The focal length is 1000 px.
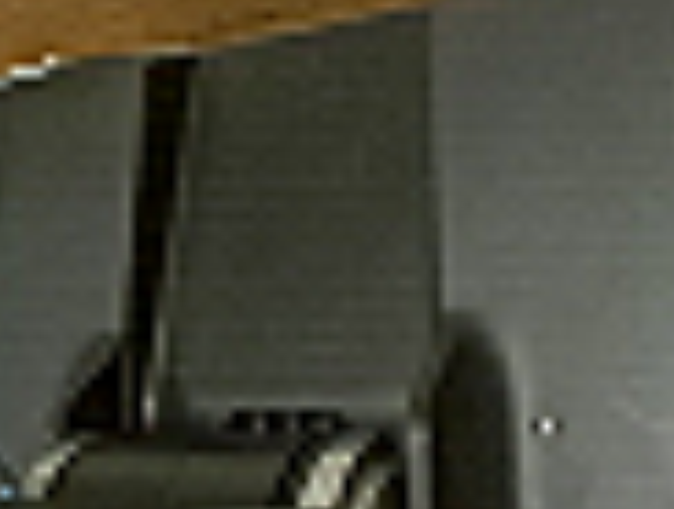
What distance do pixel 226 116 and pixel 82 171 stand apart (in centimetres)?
9.5

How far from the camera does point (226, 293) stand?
0.587 m

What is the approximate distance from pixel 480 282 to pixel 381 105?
0.471 feet

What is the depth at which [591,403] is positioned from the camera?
1.479 ft

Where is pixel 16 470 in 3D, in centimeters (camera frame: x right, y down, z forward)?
(-18.5, 12.3, 58.6)

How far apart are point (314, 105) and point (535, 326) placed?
8.19 inches

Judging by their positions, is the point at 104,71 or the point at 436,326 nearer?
the point at 436,326

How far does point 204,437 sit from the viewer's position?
476 millimetres

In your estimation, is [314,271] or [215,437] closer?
[215,437]

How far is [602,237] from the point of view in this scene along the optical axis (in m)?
0.460

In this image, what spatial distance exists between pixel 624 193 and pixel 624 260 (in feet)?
0.101

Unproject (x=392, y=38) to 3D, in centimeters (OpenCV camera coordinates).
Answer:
(3.3, -12.8, 58.1)

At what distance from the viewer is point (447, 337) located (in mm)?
479

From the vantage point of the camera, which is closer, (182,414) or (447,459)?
(447,459)

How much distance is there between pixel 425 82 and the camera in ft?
1.835

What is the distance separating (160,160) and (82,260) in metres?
0.076

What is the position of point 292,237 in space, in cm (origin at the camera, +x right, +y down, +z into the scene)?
(-2.6, -1.0, 57.6)

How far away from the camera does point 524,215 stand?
18.70 inches

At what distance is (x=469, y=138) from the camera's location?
0.494 metres

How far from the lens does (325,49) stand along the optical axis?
604mm

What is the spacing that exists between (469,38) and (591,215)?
0.113m
